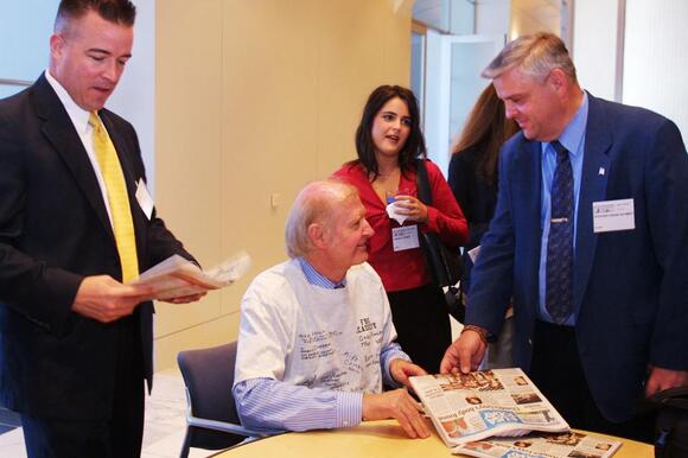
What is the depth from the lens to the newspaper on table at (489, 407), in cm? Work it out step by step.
Edge pixels: (409, 379), (569, 428)
Physical size across the line of sight ≈ 41.6 cm
Size in the image = sqrt((569 - 409)^2 + (428 - 379)^2) = 167 px
Focal length ≈ 750 px
Depth = focal length * physical size / size in the image = 750 * 41.6 / 167 = 186.8 cm
